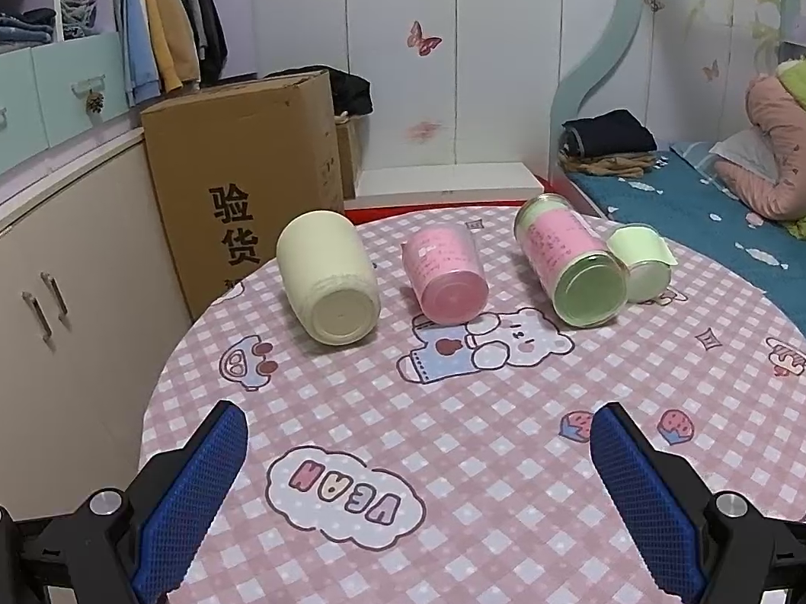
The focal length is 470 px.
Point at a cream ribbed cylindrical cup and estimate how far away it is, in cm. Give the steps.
Location: (327, 271)
Opposite edges: (288, 296), (369, 259)
Apparent size = √((369 − 288)² + (296 − 259)²) = 89 px
Physical size ≈ 7.0 cm
Depth = focal length × physical size / apparent size = 470 × 7.0 / 89 = 37.0 cm
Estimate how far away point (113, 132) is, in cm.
100.2
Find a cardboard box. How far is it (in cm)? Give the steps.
Location: (348, 123)
Opposite edges: (348, 116), (348, 199)
Apparent size = 199 − 116 = 83 px
Physical size ≈ 27.1 cm
Depth = focal length × physical size / apparent size = 470 × 27.1 / 83 = 153.5 cm
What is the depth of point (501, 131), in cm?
171.8
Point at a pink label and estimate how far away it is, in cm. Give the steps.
Location: (560, 237)
Opposite edges: (532, 265), (585, 224)
Apparent size = √((585 − 532)² + (265 − 224)²) = 67 px
Physical size ≈ 5.8 cm
Depth = focal length × physical size / apparent size = 470 × 5.8 / 67 = 40.7 cm
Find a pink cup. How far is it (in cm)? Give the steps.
Location: (441, 260)
Opposite edges: (431, 227), (461, 323)
Apparent size = √((461 − 431)² + (323 − 227)²) = 101 px
Physical size ≈ 8.6 cm
Depth = focal length × physical size / apparent size = 470 × 8.6 / 101 = 40.0 cm
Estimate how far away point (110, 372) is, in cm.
86.2
